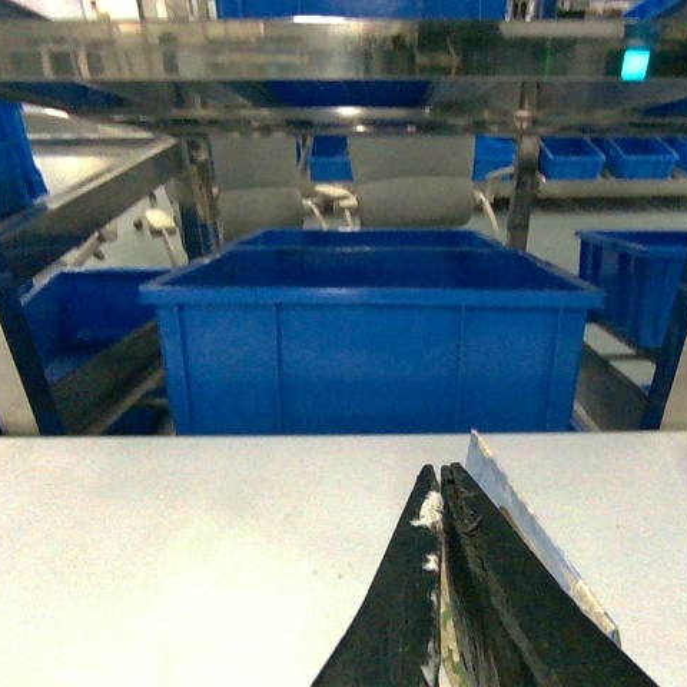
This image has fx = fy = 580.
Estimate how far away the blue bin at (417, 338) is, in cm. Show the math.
True span ≈ 43.2 cm
Edges: (162, 342), (582, 337)
Span in pixels = √((582 − 162)² + (342 − 337)²) = 420 px
Depth = focal length × true span / span in pixels = 580 × 43.2 / 420 = 59.7 cm
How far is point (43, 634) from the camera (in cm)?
37.0
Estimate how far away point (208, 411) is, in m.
0.620
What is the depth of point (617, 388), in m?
0.703
